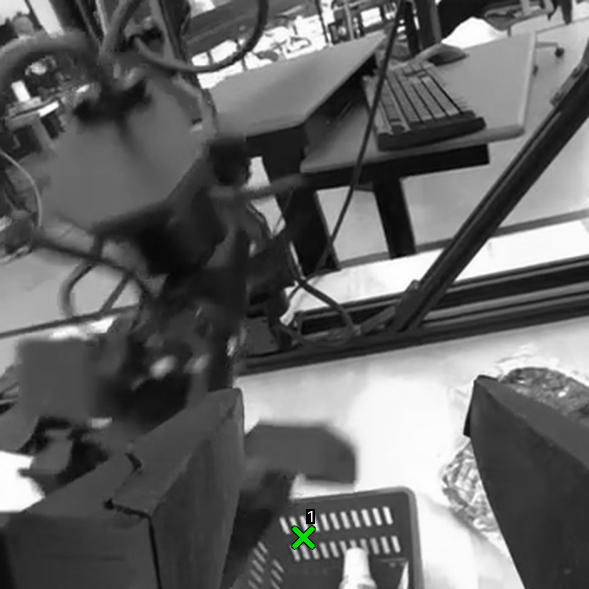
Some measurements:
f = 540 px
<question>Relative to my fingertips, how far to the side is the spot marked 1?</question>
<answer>Left: 1.1 centimetres.</answer>
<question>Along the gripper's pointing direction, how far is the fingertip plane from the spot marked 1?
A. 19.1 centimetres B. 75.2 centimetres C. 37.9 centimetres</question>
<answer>A</answer>
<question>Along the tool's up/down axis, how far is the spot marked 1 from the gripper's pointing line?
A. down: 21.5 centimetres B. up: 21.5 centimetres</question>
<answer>A</answer>
